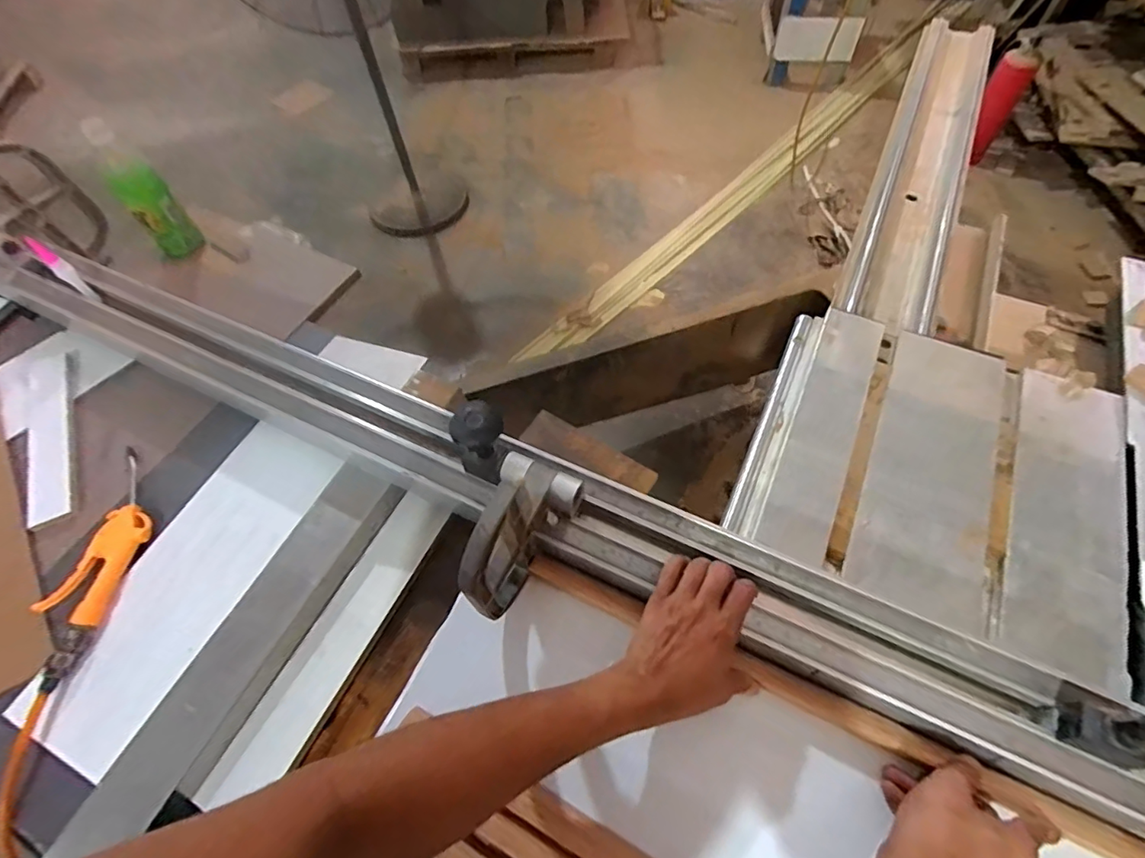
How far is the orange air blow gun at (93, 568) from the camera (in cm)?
62.0
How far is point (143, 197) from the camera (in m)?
0.797
